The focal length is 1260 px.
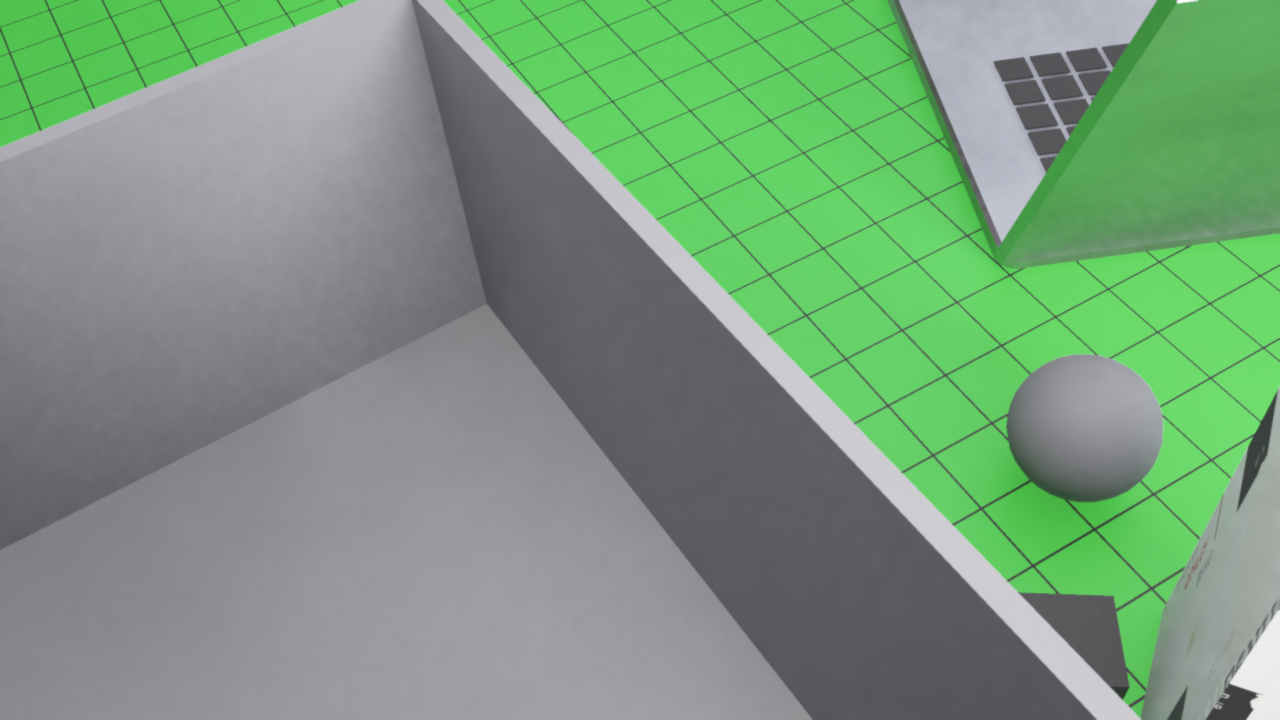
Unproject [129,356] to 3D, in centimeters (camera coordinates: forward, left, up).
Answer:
(48.4, 19.7, 0.1)

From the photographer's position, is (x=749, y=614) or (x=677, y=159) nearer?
(x=749, y=614)

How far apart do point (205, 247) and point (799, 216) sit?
0.904 feet

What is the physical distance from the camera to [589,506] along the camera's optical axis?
50.4cm

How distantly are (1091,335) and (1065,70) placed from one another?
0.167 meters

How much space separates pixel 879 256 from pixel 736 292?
0.070m

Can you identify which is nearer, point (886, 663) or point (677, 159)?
point (886, 663)

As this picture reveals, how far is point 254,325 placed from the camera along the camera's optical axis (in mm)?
509

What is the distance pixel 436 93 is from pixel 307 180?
0.059 metres

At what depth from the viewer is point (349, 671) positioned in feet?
1.528

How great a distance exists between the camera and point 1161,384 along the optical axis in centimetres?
52.6

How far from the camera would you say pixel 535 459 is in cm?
52.1

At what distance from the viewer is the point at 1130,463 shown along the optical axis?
0.456 meters

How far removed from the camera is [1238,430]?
0.509 metres

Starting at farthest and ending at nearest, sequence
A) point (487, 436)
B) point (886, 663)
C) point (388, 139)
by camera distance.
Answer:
point (487, 436)
point (388, 139)
point (886, 663)

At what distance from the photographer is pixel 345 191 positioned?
0.491 m

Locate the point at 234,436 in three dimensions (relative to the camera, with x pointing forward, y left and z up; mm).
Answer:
(540, 174, -33)

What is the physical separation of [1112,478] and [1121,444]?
14 mm

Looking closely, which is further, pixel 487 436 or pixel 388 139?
pixel 487 436

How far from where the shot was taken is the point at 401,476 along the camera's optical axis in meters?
0.520

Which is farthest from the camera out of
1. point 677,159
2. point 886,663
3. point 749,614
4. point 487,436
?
point 677,159

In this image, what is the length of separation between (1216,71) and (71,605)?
18.19 inches

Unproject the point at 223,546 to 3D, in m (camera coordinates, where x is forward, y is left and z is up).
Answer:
(0.505, 0.167, -0.075)
